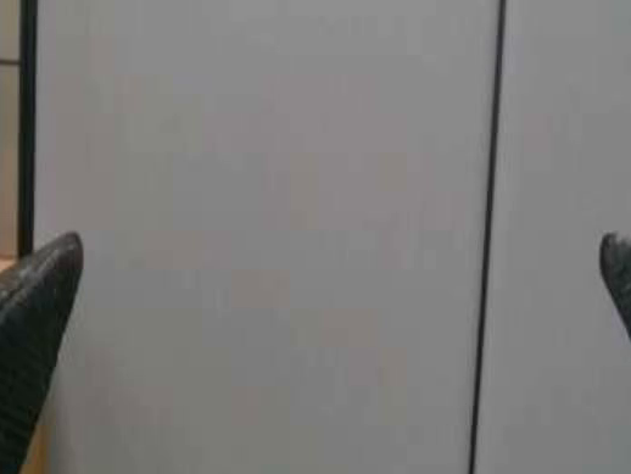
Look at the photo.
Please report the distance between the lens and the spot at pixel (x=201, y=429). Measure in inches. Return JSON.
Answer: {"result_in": 29.2}
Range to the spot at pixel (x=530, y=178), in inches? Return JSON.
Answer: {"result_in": 26.7}
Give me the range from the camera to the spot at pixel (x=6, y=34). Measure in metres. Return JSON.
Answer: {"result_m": 0.686}
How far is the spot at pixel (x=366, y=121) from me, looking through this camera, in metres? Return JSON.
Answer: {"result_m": 0.680}
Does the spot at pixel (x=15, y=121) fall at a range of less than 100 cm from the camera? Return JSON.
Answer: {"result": true}
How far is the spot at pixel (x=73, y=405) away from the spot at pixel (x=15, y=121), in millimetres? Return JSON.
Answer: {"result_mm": 276}
